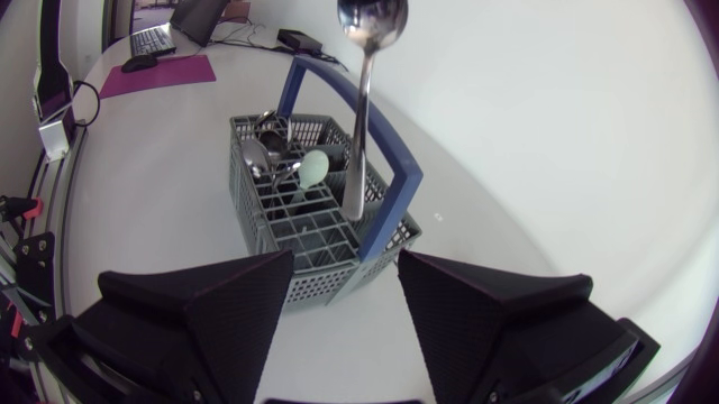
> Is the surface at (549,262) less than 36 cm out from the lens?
no
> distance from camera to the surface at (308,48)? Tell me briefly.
Looks like 96 cm.
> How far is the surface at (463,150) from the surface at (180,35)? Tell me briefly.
approx 123 cm
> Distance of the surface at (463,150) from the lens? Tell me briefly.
69 cm or so.
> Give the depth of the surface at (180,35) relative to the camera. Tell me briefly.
79 cm, roughly.
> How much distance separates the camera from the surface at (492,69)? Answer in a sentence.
The camera is 56 cm from the surface at (492,69).
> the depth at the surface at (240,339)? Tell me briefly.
Around 6 cm.
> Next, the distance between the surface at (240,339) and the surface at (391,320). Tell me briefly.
Approximately 28 cm.
